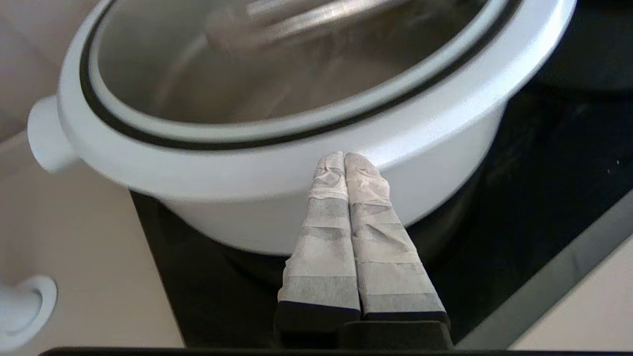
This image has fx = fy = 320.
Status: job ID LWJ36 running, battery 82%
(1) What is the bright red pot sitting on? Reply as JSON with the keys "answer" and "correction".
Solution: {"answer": "a black stovetop", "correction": "the pot is white, not bright red"}
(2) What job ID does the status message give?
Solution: LWJ36
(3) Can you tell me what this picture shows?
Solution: A gripper with two fingers wrapped in pale tape reaches toward a white pot that sits on a black stovetop.
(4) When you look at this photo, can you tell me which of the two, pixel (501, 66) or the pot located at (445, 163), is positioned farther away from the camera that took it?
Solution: the pot located at (445, 163)
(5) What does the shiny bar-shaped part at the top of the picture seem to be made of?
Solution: Shiny metal
